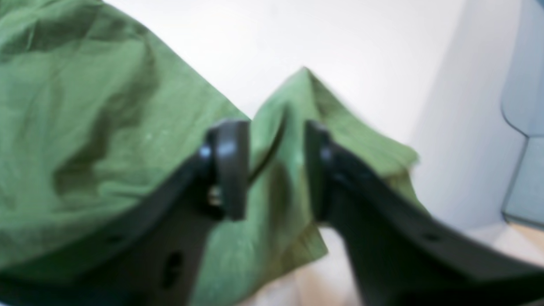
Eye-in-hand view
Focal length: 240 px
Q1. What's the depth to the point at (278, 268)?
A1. 221 millimetres

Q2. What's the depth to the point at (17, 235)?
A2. 151 millimetres

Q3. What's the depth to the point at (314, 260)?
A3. 231 millimetres

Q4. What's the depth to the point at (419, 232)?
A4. 55 millimetres

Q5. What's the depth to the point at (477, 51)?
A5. 269 millimetres

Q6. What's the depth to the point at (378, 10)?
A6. 237 millimetres

